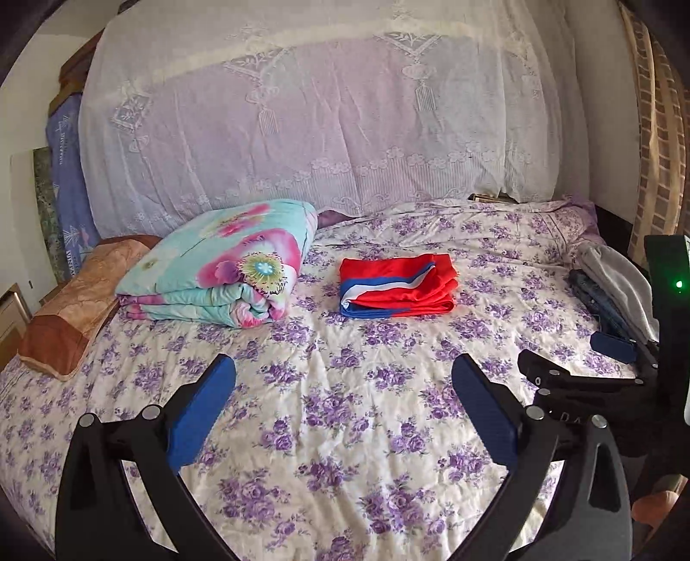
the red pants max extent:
0.230 meters.
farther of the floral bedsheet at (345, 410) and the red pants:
The red pants.
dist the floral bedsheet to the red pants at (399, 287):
0.268 meters.
